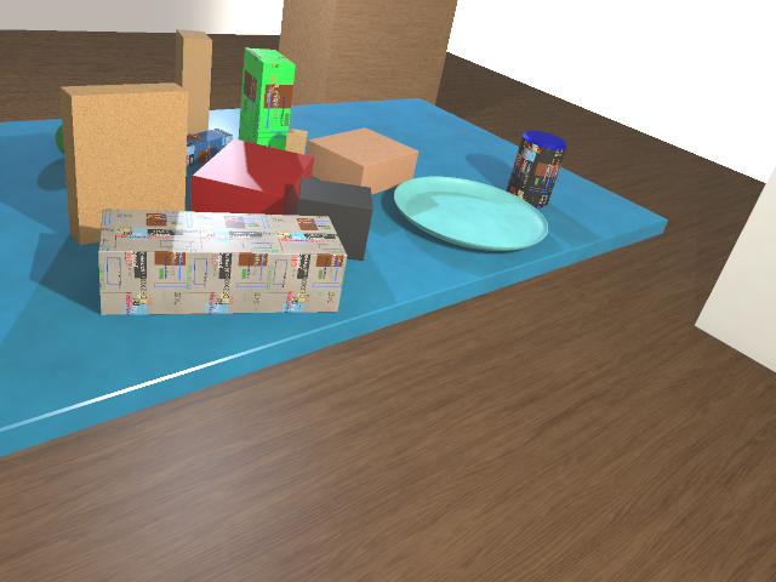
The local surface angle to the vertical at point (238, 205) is 0°.
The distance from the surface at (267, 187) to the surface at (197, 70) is 33 centimeters.
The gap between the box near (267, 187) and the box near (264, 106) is 5 centimeters.
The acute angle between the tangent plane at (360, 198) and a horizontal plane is 0°.
